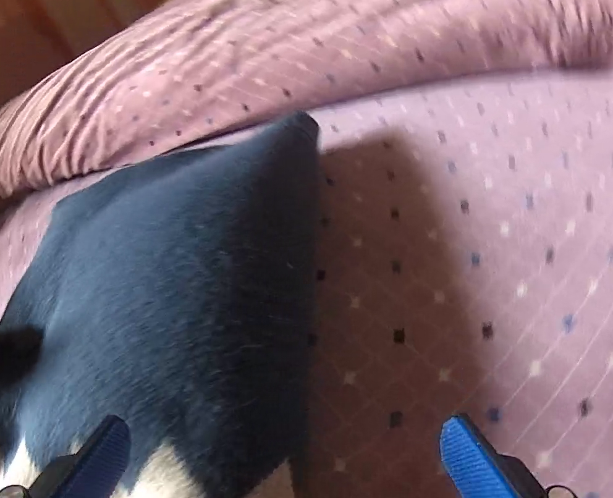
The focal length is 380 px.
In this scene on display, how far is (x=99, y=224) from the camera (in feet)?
0.797

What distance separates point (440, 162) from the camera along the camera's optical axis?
30.4 cm

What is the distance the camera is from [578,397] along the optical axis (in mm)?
151

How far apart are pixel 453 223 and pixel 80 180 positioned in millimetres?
606

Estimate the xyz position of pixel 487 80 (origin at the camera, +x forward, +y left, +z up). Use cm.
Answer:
(39.3, -21.8, 21.1)

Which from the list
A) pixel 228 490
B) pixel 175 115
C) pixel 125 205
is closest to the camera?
pixel 228 490

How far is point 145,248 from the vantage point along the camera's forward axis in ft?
0.635

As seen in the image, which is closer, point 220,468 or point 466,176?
point 220,468

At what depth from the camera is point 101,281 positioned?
18.9 cm

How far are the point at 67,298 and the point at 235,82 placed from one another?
1.088 ft

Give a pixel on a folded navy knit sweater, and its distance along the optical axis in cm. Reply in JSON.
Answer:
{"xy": [172, 295], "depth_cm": 16.6}

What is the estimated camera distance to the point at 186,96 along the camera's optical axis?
0.445 m

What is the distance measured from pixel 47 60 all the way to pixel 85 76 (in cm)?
112.1

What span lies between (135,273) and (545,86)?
459mm

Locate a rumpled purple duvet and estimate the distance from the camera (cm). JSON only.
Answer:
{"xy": [345, 41], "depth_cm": 39.0}

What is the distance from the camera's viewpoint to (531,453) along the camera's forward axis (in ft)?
0.464

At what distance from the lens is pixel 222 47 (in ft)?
1.423

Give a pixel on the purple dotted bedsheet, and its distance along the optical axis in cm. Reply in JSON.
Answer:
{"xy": [592, 270], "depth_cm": 19.5}

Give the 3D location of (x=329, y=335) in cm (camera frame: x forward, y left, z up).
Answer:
(22.2, -1.4, -5.1)

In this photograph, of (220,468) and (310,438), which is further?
(310,438)
